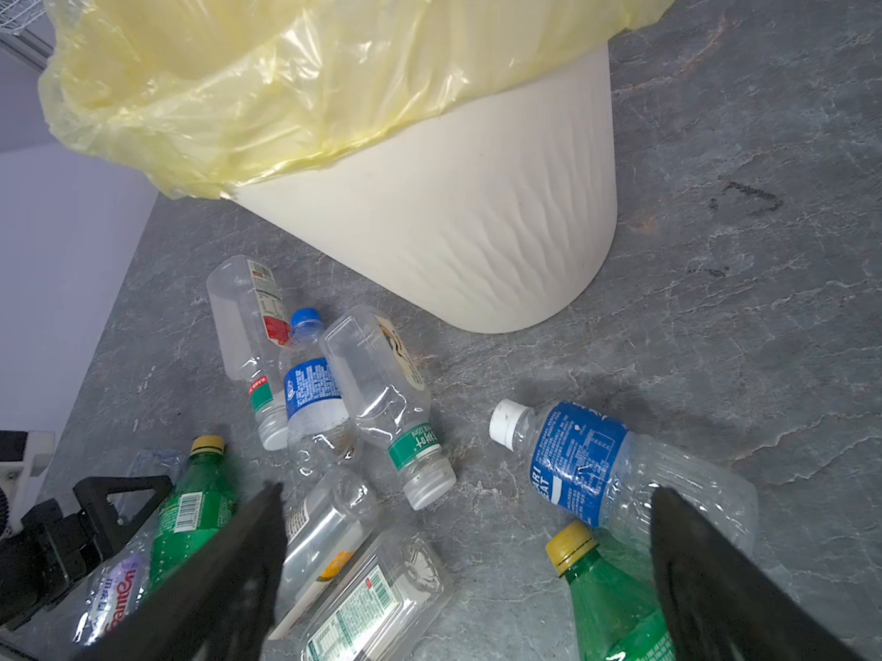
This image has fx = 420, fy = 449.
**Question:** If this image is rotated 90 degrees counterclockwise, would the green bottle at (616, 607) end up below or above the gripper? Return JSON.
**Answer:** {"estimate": "above"}

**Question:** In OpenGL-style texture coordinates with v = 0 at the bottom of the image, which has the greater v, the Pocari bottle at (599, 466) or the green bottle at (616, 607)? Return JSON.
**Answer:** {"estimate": "the Pocari bottle"}

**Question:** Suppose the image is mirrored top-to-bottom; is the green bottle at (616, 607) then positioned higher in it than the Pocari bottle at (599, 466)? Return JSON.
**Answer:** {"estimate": "yes"}

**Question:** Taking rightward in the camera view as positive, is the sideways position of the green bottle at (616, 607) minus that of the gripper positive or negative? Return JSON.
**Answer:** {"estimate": "positive"}

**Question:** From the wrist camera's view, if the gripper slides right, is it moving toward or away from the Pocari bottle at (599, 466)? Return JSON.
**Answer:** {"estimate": "toward"}

